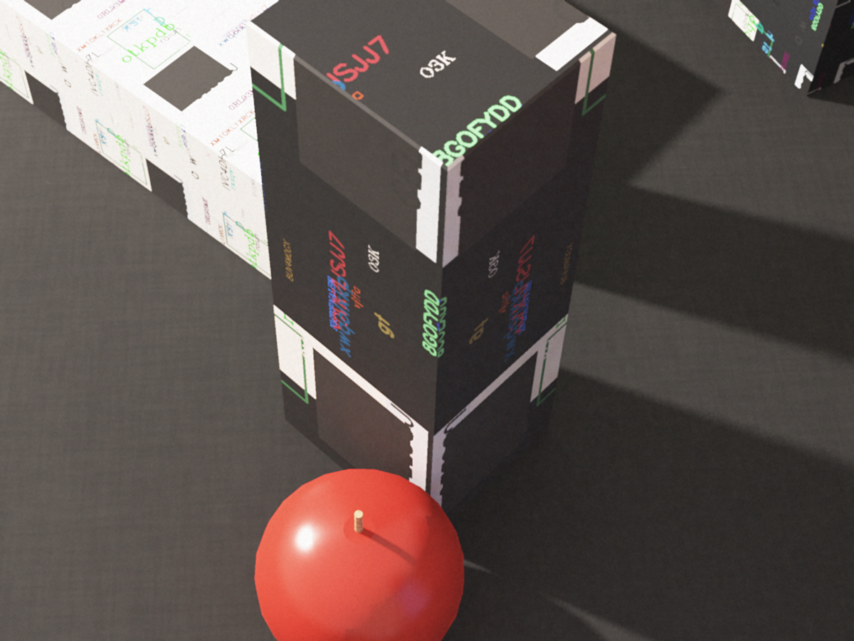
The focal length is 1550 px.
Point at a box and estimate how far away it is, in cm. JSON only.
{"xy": [425, 222], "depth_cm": 40.6}
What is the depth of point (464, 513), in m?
0.557
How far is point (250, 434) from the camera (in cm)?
57.3
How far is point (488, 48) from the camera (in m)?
0.404
